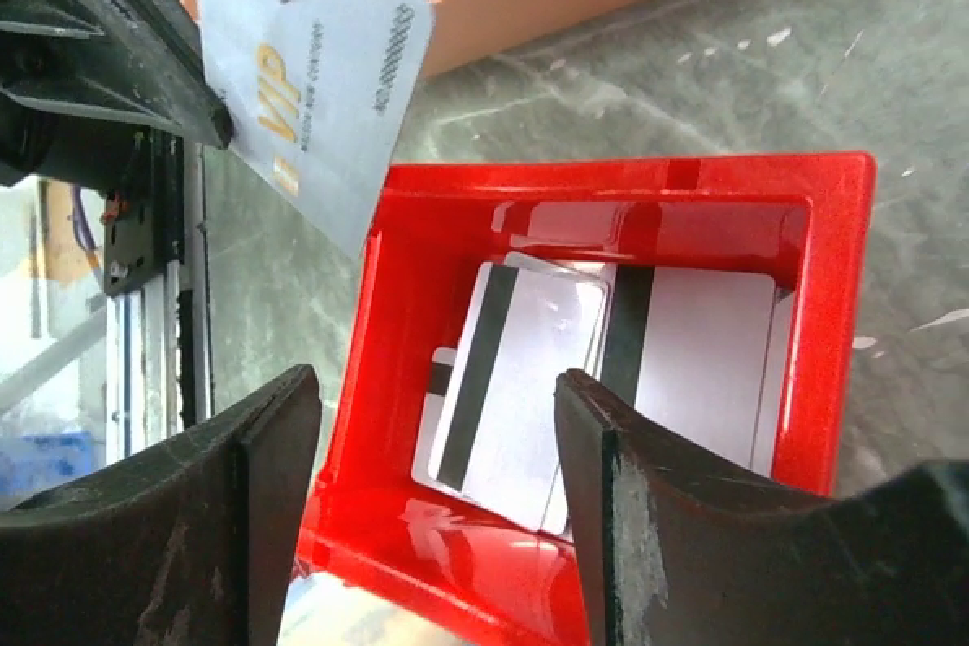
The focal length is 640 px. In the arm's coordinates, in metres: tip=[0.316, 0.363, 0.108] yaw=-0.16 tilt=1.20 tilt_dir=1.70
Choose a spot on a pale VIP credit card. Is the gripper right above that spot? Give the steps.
Pale VIP credit card: at (316, 33)
Where the gripper would land: (610, 398)
Gap right in the image ≈ 0.010 m, ignoring height (the point only appears left of the landing spot because of the viewpoint)
Gap up in the image ≈ 0.054 m
Image right, in the arm's axes = (cos(yaw), sin(yaw)) = (cos(-0.16), sin(-0.16)) = (0.987, -0.159)
Image up, in the arm's axes = (-sin(yaw), cos(yaw)) = (0.159, 0.987)
Move = gap right × image right + gap up × image up = 0.010 × (0.987, -0.159) + 0.054 × (0.159, 0.987) = (0.018, 0.052) m
New position = tip + move = (0.316, 0.363) + (0.018, 0.052) = (0.334, 0.415) m
Length of the move = √(0.018² + 0.052²) = 0.055 m
Lined up (within 0.02 m)? 0.055 ≥ 0.02, so no
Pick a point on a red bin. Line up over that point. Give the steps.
Red bin: at (786, 217)
Where the gripper would land: (610, 398)
Gap right in the image ≈ 0.071 m
Gap up in the image ≈ 0.031 m
Image right, in the arm's axes = (cos(yaw), sin(yaw)) = (cos(-0.16), sin(-0.16)) = (0.987, -0.159)
Image up, in the arm's axes = (-sin(yaw), cos(yaw)) = (0.159, 0.987)
Move = gap right × image right + gap up × image up = 0.071 × (0.987, -0.159) + 0.031 × (0.159, 0.987) = (0.075, 0.019) m
New position = tip + move = (0.316, 0.363) + (0.075, 0.019) = (0.391, 0.382) m
Length of the move = √(0.075² + 0.019²) = 0.077 m
Lined up to begin with (within 0.02 m)? 0.077 ≥ 0.02, so no
